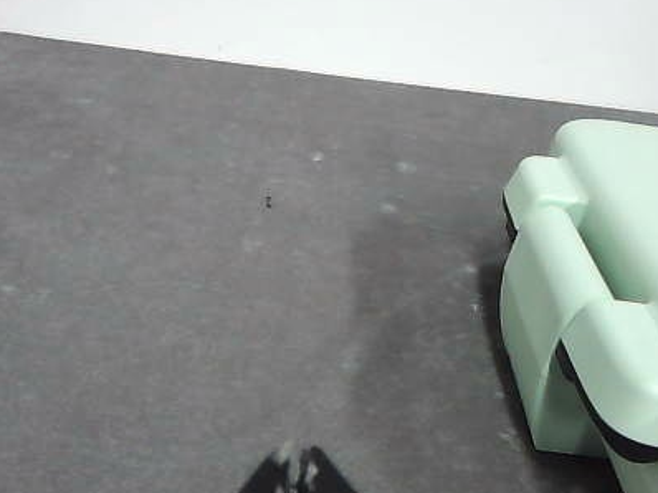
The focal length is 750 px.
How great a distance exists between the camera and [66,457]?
10.44 inches

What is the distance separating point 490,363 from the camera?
350 millimetres

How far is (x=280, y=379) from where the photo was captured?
31.9 centimetres

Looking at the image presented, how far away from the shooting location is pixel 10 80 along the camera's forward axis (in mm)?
591

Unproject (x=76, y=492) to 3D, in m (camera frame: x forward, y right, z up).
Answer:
(0.252, -0.087, -0.085)

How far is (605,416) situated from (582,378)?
19mm

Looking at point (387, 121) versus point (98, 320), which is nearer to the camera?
point (98, 320)

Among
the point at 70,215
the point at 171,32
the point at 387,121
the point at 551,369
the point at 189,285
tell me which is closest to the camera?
the point at 551,369

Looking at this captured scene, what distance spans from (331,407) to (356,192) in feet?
0.692

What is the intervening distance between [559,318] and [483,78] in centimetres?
47.8

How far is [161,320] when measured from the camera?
1.130 ft

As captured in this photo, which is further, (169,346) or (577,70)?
(577,70)

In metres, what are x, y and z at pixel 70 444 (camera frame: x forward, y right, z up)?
(0.271, -0.096, -0.073)

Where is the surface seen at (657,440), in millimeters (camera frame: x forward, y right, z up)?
(219, 95, -56)

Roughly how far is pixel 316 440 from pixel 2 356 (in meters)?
0.136

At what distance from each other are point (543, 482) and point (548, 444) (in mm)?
16

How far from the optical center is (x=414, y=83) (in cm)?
71.3

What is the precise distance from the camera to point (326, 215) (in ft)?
1.503

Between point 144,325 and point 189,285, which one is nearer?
point 144,325

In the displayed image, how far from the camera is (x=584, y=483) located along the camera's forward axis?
290 millimetres

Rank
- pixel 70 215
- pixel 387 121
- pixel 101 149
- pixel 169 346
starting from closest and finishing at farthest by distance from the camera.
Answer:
pixel 169 346 → pixel 70 215 → pixel 101 149 → pixel 387 121

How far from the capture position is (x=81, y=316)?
339 mm

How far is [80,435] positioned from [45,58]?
0.461 meters
